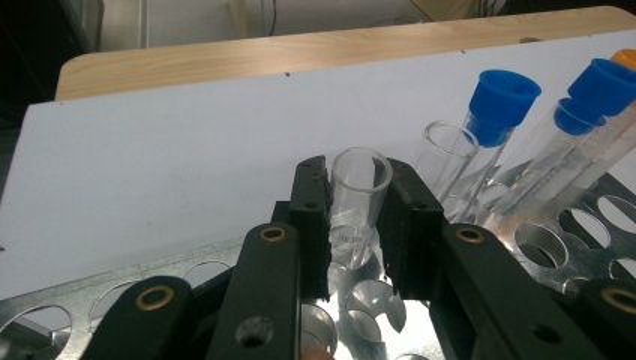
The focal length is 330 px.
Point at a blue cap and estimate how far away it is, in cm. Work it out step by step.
Position in the image: (506, 92)
Edge pixels: (476, 136), (516, 73)
Size in pixels = sqrt((516 - 476)^2 + (136 - 73)^2) = 75 px
Real size: about 1.9 cm
Distance = focal length * real size / size in pixels = 330 * 1.9 / 75 = 8.4 cm
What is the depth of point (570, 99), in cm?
10.1
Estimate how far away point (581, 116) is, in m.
0.100
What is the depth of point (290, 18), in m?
1.800
